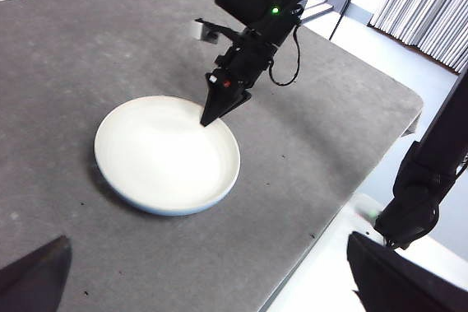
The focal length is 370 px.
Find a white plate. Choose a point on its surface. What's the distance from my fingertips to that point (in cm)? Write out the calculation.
Where the fingertips would meet: pixel (213, 244), depth ~ 12.3 cm
White plate: pixel (170, 165), depth ~ 56.2 cm
Forward = object depth - fingertip depth = 56.2 - 12.3 = 43.9 cm
Right of the fingertips ~ -6.2 cm
Down from the fingertips ~ -1.2 cm
Distance = sqrt(forward**2 + right**2 + down**2) = sqrt(43.9**2 + (-6.2)**2 + (-1.2)**2) = 44.4 cm
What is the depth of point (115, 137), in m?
0.552
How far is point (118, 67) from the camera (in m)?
0.727
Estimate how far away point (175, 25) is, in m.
0.896
